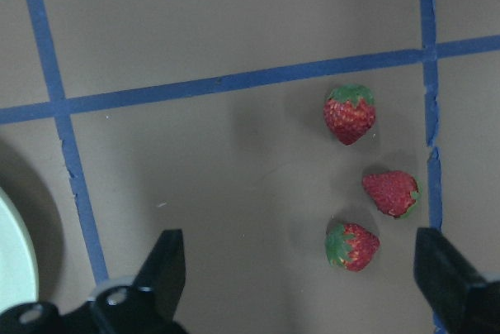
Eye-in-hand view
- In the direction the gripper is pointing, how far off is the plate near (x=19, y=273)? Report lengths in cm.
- Around 6.5 cm
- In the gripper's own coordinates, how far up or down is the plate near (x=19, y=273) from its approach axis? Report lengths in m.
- 0.055 m down
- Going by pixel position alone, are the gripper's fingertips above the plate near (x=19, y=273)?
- Yes
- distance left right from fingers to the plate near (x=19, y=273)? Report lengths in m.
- 0.169 m left
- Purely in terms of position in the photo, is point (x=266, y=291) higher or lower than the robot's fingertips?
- Lower
